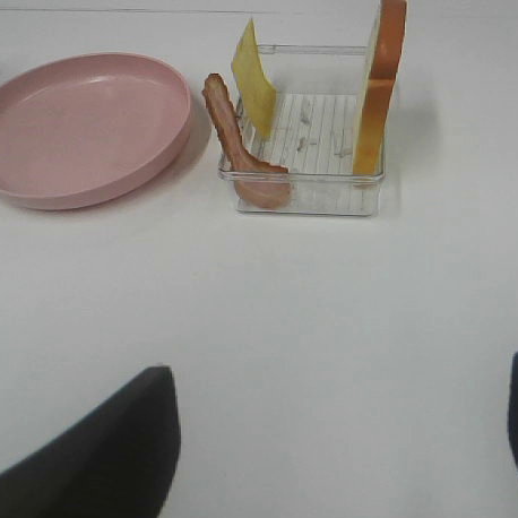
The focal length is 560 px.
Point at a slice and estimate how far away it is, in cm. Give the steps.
Pixel: (388, 31)
Opposite edges: (364, 84), (391, 89)
Span in pixels = √((391 - 364)² + (89 - 84)²) = 27 px
Real span ≈ 2.0 cm
Distance = focal length × real span / span in pixels = 560 × 2.0 / 27 = 41.5 cm
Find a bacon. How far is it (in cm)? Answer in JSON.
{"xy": [268, 195], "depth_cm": 46.6}
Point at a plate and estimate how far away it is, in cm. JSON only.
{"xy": [81, 129], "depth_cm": 54.8}
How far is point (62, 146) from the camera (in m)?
0.532
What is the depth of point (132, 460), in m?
0.095
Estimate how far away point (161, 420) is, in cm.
10.8
